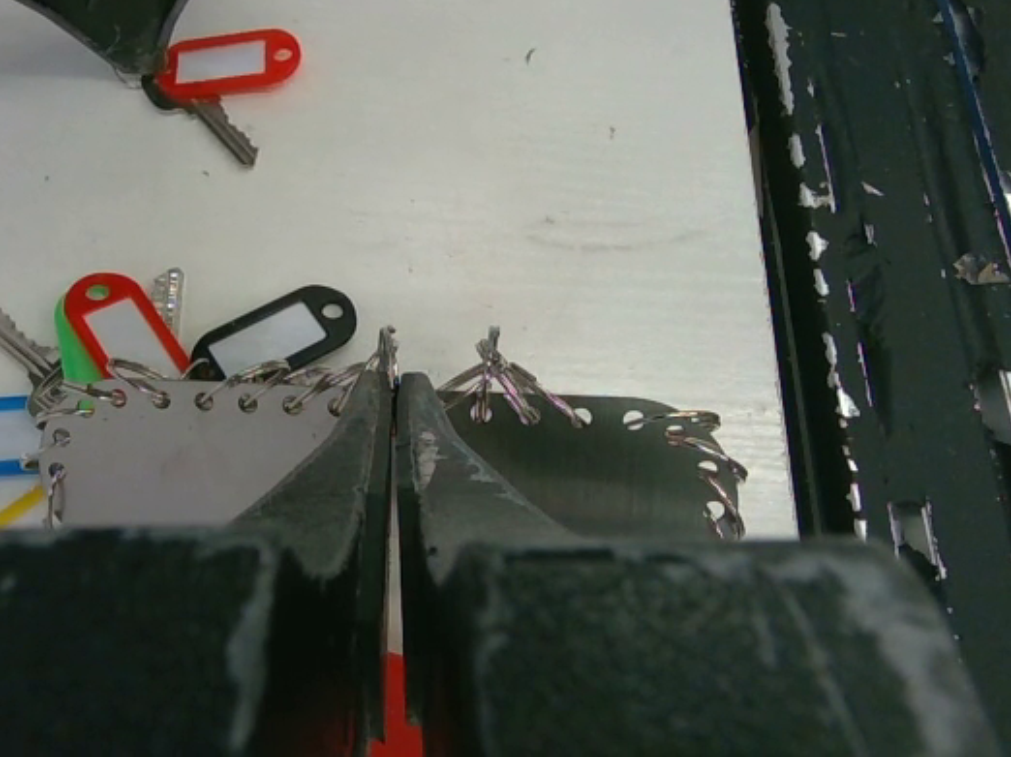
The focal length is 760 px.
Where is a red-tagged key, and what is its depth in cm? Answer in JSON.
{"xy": [109, 310], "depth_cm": 21.2}
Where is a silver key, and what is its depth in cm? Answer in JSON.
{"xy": [233, 138], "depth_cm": 23.9}
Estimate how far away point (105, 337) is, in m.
0.208
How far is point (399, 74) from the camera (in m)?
0.252
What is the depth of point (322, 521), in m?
0.077
